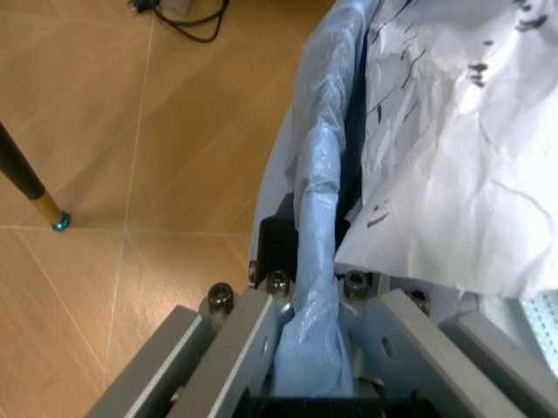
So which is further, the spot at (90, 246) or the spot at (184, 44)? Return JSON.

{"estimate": "spot at (184, 44)"}

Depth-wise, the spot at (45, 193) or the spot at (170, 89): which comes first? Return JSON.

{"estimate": "spot at (45, 193)"}

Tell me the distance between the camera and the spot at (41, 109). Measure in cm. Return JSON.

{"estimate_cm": 60.2}

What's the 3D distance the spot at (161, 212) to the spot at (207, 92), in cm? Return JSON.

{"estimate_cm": 23.9}

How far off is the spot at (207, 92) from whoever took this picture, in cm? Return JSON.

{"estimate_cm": 66.5}

